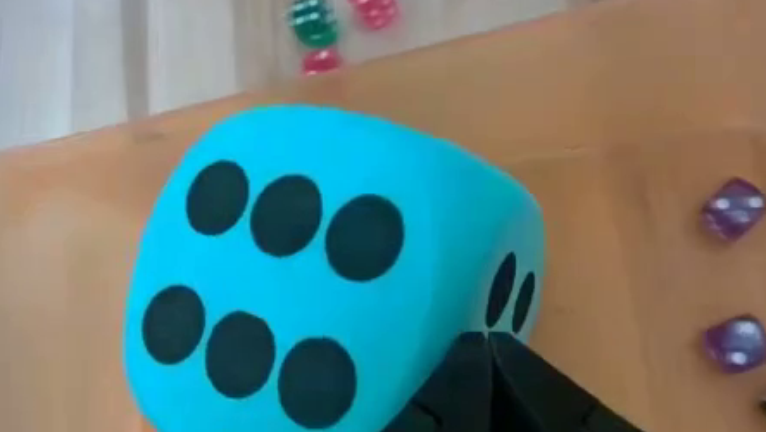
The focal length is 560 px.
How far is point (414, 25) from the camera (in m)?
0.211
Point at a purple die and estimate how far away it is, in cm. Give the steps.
Position in the image: (737, 204)
Endpoints: (712, 231), (756, 187)
Apparent span = √((756 − 712)² + (231 − 187)²) = 62 px
True span ≈ 1.7 cm
Depth = focal length × true span ÷ apparent span = 560 × 1.7 ÷ 62 = 15.4 cm
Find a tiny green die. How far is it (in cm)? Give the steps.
Position in the image: (313, 19)
Endpoints: (295, 32), (332, 14)
Apparent span = √((332 − 295)² + (32 − 14)²) = 41 px
True span ≈ 1.6 cm
Depth = focal length × true span ÷ apparent span = 560 × 1.6 ÷ 41 = 21.9 cm
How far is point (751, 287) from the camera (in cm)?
16.0
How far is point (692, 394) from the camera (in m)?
0.160
